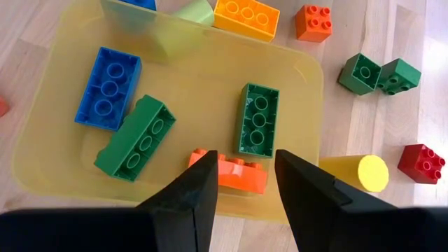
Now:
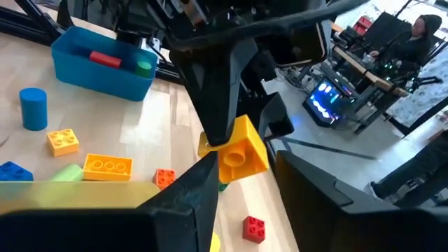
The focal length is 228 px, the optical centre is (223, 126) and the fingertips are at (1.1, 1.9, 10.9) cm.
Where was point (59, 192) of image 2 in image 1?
[184, 36]
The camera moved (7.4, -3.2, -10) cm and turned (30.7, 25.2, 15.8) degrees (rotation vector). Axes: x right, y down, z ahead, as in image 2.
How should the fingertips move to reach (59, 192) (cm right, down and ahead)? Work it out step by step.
Match in image 1: (184, 36)
Lens distortion: small
Without the rotation = (184, 36) rotated by (-30.7, -25.2, -15.8) degrees = (58, 190)
Shift in y = 190 - 192 = -2 px, too small to triangulate
Estimated depth ≈ 25.7 cm
Right of the camera ≈ -18.8 cm
Down from the camera ≈ 7.5 cm
Offset = (right, down, depth) - fingertips = (-18.8, 7.5, 25.7) - (1.1, 1.9, 10.9) = (-19.9, 5.6, 14.8) cm
Between the fingers? no
